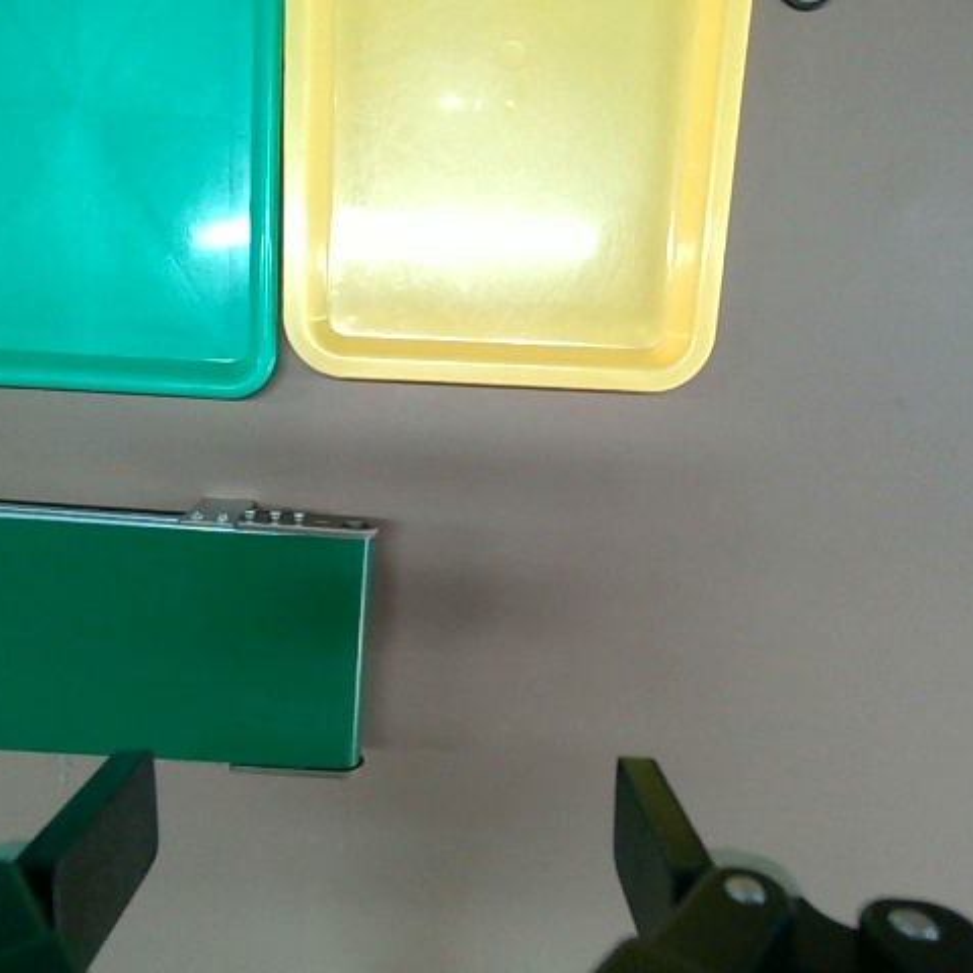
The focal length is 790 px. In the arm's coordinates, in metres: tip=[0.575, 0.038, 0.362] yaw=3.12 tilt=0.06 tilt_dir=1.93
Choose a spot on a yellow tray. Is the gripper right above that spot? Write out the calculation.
Yellow tray: at (509, 177)
Where the gripper would land: (412, 487)
Offset right in the image ≈ 0.063 m
Offset up in the image ≈ 0.196 m
Image right, in the arm's axes = (cos(yaw), sin(yaw)) = (cos(3.12), sin(3.12)) = (-1.000, 0.022)
Image up, in the arm's axes = (-sin(yaw), cos(yaw)) = (-0.022, -1.000)
Move = offset right * image right + offset up * image up = 0.063 * (-1.000, 0.022) + 0.196 * (-0.022, -1.000) = (-0.067, -0.195) m
New position = tip + move = (0.575, 0.038) + (-0.067, -0.195) = (0.508, -0.157) m
Length of the move = sqrt((-0.067)^2 + (-0.195)^2) = 0.206 m
Lined up (within 0.02 m)? 0.206 >= 0.02, so no
